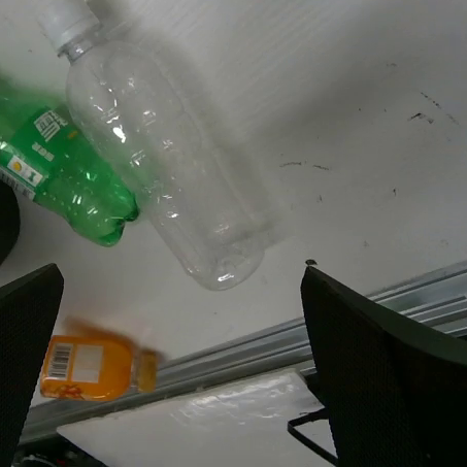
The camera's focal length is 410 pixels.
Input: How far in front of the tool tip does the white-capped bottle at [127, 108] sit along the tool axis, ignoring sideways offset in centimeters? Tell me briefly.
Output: Still 12.2 cm.
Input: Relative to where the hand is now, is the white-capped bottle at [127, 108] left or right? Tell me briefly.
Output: My answer: left.
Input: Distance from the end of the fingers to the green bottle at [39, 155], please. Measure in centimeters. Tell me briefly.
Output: Close to 16.4 cm.
